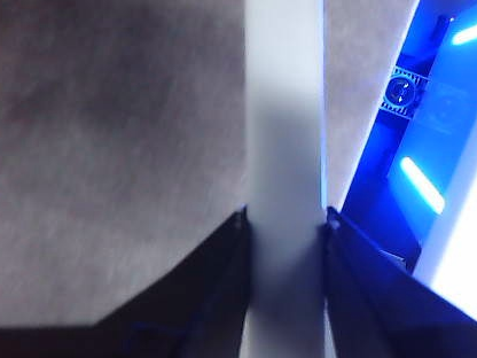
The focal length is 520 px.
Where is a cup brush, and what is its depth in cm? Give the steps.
Pixel: (280, 51)
Endpoints: (245, 119), (323, 119)
Apparent size = 323 - 245 = 78 px
Physical size ~ 1.7 cm
Depth = focal length * physical size / apparent size = 520 * 1.7 / 78 = 11.3 cm
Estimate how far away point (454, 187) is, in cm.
24.3
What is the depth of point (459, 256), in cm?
23.2
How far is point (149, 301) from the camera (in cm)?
8.6
